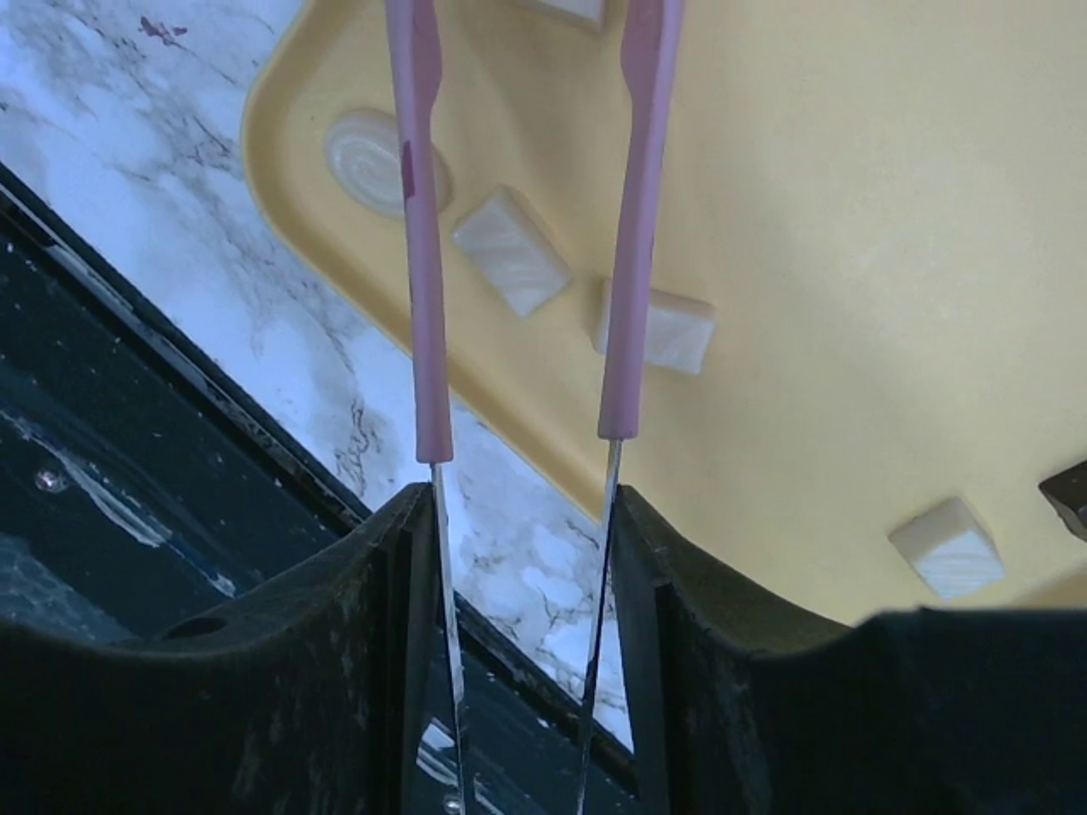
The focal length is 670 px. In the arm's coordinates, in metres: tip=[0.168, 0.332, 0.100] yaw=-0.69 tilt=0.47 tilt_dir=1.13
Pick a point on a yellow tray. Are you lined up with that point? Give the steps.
Yellow tray: at (873, 207)
Going straight down, the gripper lands at: (563, 371)
Gap right in the picture ≈ 0.090 m
Gap up in the picture ≈ 0.054 m
Picture right, in the arm's axes = (cos(yaw), sin(yaw)) = (cos(-0.69), sin(-0.69)) = (0.771, -0.637)
Picture up, in the arm's axes = (-sin(yaw), cos(yaw)) = (0.637, 0.771)
Move = gap right × picture right + gap up × picture up = 0.090 × (0.771, -0.637) + 0.054 × (0.637, 0.771) = (0.104, -0.016) m
New position = tip + move = (0.168, 0.332) + (0.104, -0.016) = (0.272, 0.316) m
Distance to move = √(0.104² + (-0.016)²) = 0.105 m
Lined up (within 0.02 m)? 0.105 ≥ 0.02, so no
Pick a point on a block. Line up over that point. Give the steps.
Block: at (945, 542)
Going straight down, the gripper lands at: (563, 371)
Gap right in the picture ≈ 0.129 m
Gap up in the picture ≈ -0.053 m
Picture right, in the arm's axes = (cos(yaw), sin(yaw)) = (cos(-0.69), sin(-0.69)) = (0.771, -0.637)
Picture up, in the arm's axes = (-sin(yaw), cos(yaw)) = (0.637, 0.771)
Move = gap right × picture right + gap up × picture up = 0.129 × (0.771, -0.637) + (-0.053) × (0.637, 0.771) = (0.066, -0.123) m
New position = tip + move = (0.168, 0.332) + (0.066, -0.123) = (0.234, 0.209) m
Distance to move = √(0.066² + (-0.123)²) = 0.140 m
Lined up already (within 0.02 m)? 0.140 ≥ 0.02, so no
